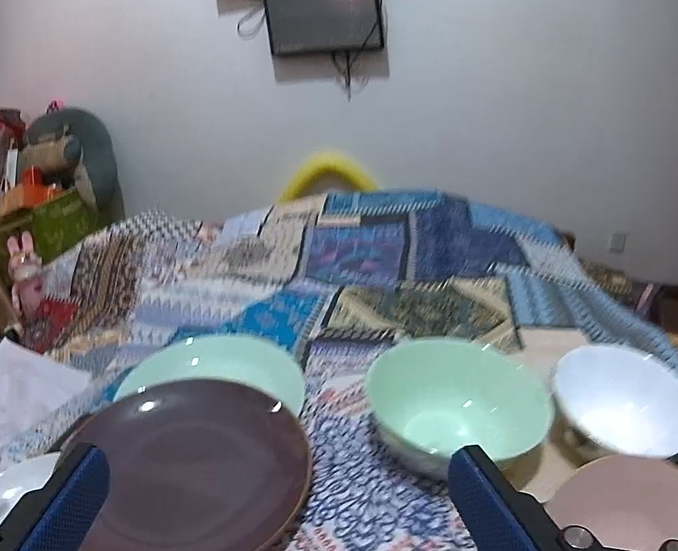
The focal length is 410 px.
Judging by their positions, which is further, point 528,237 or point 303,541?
point 528,237

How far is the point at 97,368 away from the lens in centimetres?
62.9

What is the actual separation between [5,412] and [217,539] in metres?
0.578

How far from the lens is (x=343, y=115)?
145.5 centimetres

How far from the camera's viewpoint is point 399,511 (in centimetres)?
22.9

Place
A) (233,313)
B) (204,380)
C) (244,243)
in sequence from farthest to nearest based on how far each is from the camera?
(244,243) → (233,313) → (204,380)

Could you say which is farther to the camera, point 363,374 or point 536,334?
point 536,334

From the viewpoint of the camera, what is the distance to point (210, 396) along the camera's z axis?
32.4 centimetres

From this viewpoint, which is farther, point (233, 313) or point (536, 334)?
point (233, 313)

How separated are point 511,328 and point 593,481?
306 millimetres

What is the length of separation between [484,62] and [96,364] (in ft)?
4.975

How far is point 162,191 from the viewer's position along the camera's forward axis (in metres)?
1.628

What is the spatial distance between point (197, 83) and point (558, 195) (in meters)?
1.471

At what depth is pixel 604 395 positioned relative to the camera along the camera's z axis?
316 mm

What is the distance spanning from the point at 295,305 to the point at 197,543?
0.340m

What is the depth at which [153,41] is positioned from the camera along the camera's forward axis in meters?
1.342

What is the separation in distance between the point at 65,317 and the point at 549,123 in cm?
170.6

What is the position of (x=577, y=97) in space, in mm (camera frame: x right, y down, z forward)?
(940, -713, 1305)

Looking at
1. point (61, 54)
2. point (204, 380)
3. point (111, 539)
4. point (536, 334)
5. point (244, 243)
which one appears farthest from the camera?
point (61, 54)

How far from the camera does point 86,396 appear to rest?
0.441 metres

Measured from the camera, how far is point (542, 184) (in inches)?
58.44

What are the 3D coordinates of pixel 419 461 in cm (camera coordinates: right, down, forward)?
(5.5, 11.8, 24.5)

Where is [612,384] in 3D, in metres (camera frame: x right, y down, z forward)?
(0.260, 0.088, 0.315)
